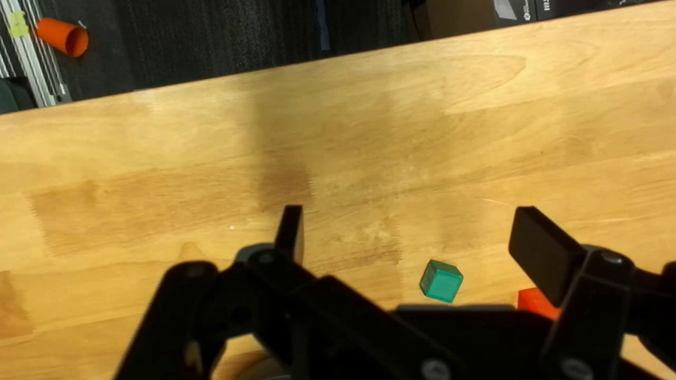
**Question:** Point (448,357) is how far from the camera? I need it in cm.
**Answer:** 7.2 cm

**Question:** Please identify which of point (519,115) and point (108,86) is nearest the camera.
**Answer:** point (519,115)

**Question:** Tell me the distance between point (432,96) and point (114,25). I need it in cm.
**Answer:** 110.9 cm

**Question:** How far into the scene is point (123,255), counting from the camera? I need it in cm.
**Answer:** 39.9 cm

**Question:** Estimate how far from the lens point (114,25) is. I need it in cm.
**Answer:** 111.6 cm

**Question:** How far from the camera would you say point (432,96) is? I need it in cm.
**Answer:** 38.5 cm

